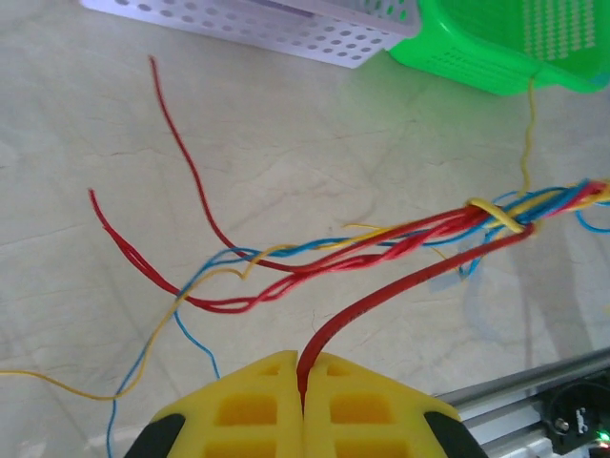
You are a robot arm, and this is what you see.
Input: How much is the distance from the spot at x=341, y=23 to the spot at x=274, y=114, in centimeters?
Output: 9.0 centimeters
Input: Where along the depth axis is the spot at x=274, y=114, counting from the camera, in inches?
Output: Approximately 12.8 inches.
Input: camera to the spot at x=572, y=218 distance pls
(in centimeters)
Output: I'd say 48.7 centimeters.
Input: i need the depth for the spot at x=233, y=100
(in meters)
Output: Somewhere near 0.310 meters.
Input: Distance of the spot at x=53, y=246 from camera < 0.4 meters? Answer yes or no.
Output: Yes
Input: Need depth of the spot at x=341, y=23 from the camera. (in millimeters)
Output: Maybe 273 millimeters.
